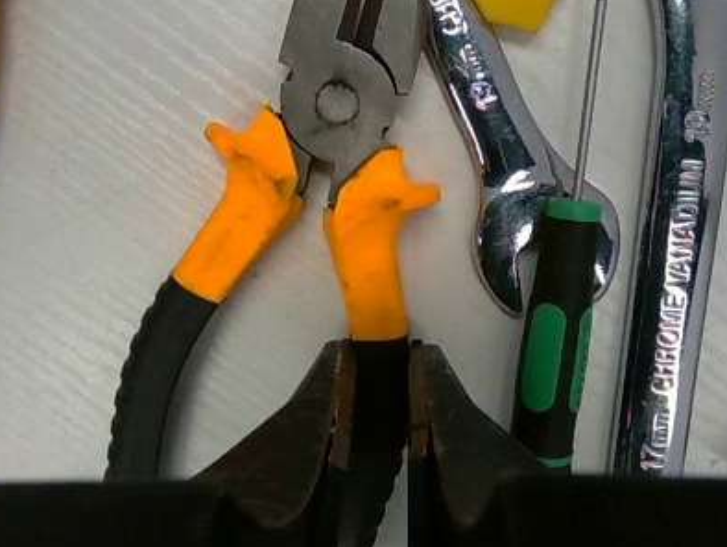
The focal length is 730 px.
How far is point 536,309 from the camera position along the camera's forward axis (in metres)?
0.137

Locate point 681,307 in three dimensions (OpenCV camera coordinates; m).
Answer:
(0.063, 0.007, 0.143)

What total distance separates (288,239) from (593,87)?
67mm

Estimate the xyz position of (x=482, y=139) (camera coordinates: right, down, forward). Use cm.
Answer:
(2.3, -2.6, 13.8)

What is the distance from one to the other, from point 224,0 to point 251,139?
0.101 feet

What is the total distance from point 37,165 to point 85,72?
0.021m

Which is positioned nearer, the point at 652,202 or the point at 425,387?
the point at 425,387

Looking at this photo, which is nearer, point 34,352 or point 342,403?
point 342,403

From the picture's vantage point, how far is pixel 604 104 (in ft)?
0.461

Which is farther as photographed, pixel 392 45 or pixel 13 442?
pixel 13 442

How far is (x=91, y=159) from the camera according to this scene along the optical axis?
14.4 cm

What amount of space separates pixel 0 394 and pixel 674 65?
0.150 meters

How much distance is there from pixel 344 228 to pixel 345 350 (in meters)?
0.023

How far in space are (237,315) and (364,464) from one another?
3.9 cm

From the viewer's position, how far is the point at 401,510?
0.509 ft

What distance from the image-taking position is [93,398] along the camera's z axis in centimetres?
15.3

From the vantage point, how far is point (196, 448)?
154 millimetres

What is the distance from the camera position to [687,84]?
0.135 meters

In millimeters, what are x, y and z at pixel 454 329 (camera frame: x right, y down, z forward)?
(19, 11, 149)

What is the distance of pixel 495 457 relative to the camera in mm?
86

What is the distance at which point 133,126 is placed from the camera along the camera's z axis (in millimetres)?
143
